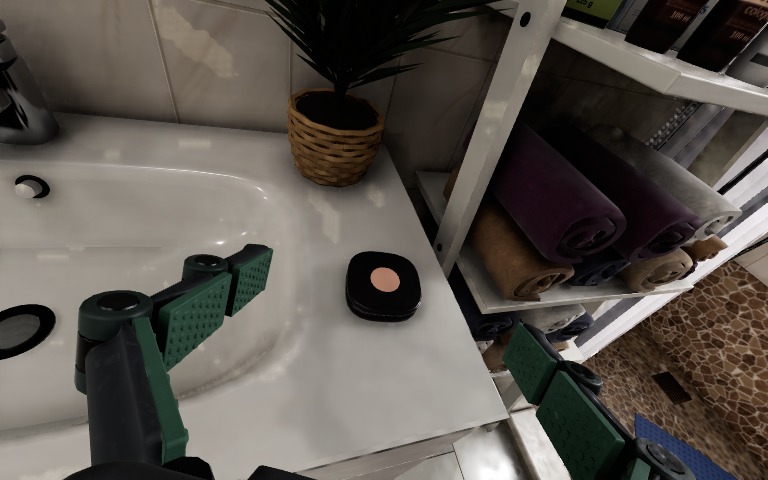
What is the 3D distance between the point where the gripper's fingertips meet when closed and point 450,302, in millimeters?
163

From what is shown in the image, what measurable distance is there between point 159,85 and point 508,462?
1.314 meters

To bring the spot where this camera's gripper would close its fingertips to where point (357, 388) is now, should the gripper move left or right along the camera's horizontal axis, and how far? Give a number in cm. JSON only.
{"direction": "left", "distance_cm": 2.4}

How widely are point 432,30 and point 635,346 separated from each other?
1.695 meters

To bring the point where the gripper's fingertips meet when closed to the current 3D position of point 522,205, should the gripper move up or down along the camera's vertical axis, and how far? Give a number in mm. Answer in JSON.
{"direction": "up", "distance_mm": 74}

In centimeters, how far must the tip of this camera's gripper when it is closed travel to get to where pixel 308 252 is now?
17.3

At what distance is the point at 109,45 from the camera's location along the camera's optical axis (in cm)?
34.9

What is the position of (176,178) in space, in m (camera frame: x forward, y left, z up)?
(0.362, 0.245, 0.073)

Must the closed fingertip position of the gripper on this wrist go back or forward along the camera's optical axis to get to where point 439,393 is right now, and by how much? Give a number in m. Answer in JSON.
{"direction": "forward", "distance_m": 0.080}

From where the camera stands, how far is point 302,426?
21.0 cm

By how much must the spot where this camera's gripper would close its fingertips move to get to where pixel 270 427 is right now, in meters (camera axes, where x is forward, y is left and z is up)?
(0.038, 0.080, -0.090)

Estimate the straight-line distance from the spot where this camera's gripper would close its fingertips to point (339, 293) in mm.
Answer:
133

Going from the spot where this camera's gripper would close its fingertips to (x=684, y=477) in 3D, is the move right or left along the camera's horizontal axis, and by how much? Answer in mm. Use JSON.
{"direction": "right", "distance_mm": 81}

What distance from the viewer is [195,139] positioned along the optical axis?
40.6 centimetres

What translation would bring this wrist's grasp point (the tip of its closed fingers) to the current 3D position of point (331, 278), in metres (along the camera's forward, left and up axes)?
(0.134, 0.055, -0.002)

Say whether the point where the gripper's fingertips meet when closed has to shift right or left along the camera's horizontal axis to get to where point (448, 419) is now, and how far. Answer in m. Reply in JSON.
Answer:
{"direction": "right", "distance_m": 0.046}

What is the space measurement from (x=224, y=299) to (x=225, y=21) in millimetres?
384

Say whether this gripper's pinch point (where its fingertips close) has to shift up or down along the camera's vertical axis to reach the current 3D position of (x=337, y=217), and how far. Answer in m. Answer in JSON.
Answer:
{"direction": "up", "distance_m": 0.063}

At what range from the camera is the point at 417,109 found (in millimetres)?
495

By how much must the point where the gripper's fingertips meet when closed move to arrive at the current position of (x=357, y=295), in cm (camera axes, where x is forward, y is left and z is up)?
(10.5, 2.7, -1.3)
